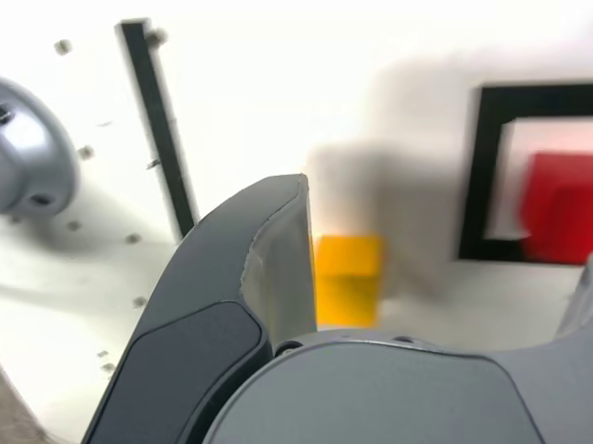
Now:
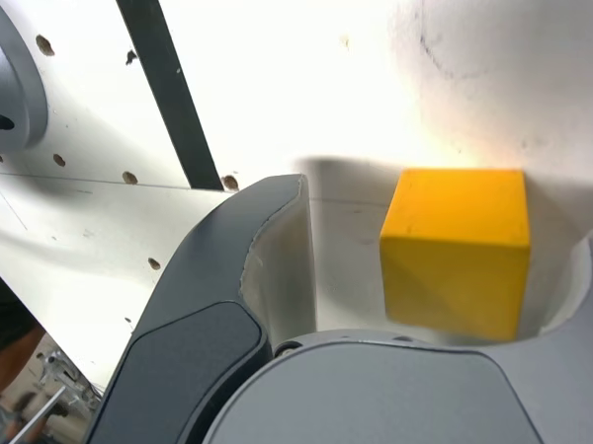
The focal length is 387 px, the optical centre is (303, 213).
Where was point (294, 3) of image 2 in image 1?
[255, 149]
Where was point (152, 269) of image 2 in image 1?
[136, 308]
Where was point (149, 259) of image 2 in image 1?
[135, 298]
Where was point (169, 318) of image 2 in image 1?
on the gripper
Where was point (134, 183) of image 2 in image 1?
[135, 242]
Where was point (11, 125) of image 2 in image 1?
[51, 201]
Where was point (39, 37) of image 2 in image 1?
[83, 148]
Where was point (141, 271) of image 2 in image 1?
[124, 310]
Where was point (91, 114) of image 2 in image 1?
[110, 197]
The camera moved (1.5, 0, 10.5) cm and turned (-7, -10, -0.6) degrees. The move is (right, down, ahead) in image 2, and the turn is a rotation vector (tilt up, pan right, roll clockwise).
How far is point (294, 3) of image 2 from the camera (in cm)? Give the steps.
In image 1: (255, 149)
Lens distortion: small
With the camera's turn undone = (255, 149) rotated by (7, 10, 0.6) degrees = (323, 99)
Shift in y = 99 - 3 = 96 px
Pixels from centre = 99 - 213 = -114 px
Depth = (focal length · move down - pixels from centre · move ahead) / shift = (387 · 0 - (-114) · 10.5) / 96 = (0 - (-1197)) / 96 = 1197 / 96 = 12.5 cm
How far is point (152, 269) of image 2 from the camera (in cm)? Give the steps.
In image 1: (136, 308)
Lens distortion: small
With the camera's turn undone = (136, 308) rotated by (7, 10, 0.6) degrees = (213, 254)
Shift in x = 213 - 152 = 61 px
Pixels from centre = 213 - 303 = -90 px
Depth = (focal length · move right - pixels from centre · move ahead) / shift = (387 · 1.5 - (-90) · 10.5) / 61 = (580.5 - (-945)) / 61 = 1525.5 / 61 = 25.0 cm
